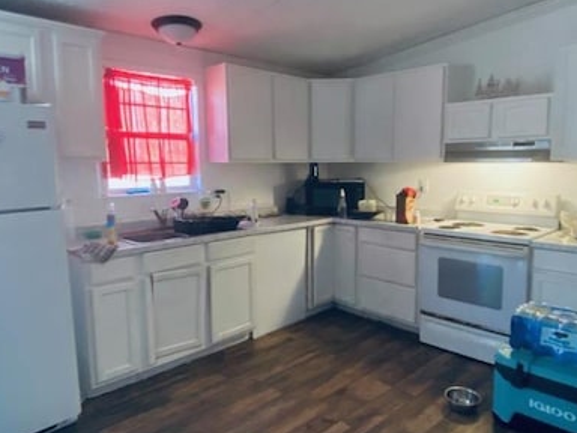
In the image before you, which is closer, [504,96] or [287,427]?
[287,427]

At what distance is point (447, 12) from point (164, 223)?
8.97ft

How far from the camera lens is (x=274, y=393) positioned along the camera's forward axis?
275cm

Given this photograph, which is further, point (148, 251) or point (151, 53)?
point (151, 53)

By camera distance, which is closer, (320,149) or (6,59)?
(6,59)

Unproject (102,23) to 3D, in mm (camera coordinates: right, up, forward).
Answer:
(-1252, 1320, 3036)

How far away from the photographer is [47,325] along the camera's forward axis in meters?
2.36

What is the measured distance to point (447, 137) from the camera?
340cm

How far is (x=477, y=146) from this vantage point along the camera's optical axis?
10.7 ft

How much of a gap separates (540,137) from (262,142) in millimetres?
2187

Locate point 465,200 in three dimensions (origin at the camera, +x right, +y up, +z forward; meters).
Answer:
(1.52, 0.14, 3.60)

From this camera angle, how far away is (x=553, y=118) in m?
2.75

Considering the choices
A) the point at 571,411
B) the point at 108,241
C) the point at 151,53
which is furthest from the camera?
the point at 151,53

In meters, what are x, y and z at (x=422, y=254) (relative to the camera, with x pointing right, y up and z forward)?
(1.06, -0.30, 3.32)

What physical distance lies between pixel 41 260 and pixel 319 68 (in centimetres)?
328

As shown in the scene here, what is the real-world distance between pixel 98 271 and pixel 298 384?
4.70 feet

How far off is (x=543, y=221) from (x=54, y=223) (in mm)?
3251

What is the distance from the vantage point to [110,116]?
325 centimetres

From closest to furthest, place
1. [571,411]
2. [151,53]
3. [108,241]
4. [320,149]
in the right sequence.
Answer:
[571,411], [108,241], [151,53], [320,149]

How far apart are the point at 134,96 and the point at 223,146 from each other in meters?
0.76

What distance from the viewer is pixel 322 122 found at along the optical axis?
4134 millimetres

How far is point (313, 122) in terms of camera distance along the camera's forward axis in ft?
13.6

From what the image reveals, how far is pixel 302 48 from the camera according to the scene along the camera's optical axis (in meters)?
3.87
